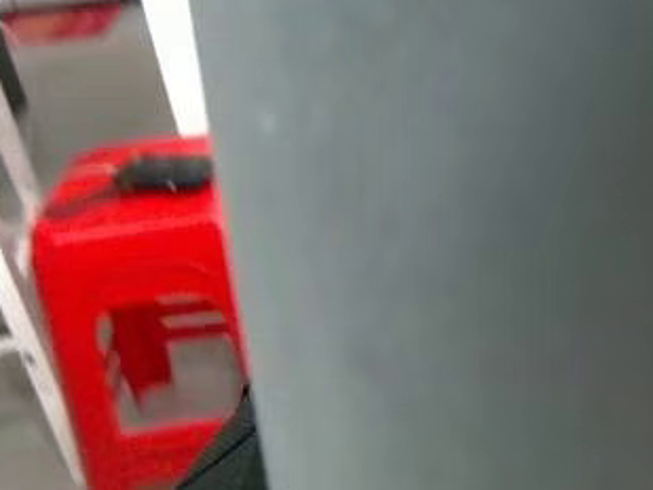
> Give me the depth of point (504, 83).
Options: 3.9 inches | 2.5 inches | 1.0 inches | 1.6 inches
2.5 inches
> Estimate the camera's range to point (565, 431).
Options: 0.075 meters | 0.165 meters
0.075 meters
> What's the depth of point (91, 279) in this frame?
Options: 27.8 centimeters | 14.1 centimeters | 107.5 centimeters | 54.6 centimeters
107.5 centimeters
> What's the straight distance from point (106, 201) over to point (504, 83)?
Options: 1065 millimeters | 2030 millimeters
1065 millimeters
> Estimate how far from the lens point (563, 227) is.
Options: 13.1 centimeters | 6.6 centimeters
6.6 centimeters
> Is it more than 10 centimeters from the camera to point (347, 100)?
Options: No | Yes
No
